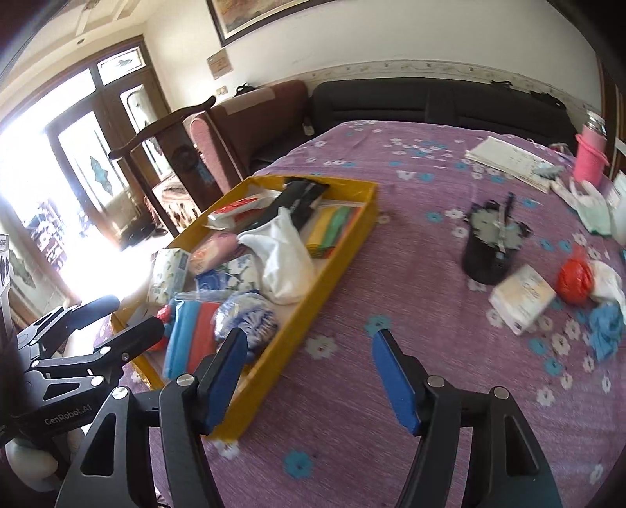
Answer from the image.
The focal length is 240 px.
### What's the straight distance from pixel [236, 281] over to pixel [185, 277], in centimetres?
approximately 8.3 cm

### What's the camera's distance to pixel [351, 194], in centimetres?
approximately 30.8 cm

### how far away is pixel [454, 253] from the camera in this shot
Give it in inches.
approximately 8.9 in

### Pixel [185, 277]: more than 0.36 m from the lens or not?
no

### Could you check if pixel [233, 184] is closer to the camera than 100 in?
yes

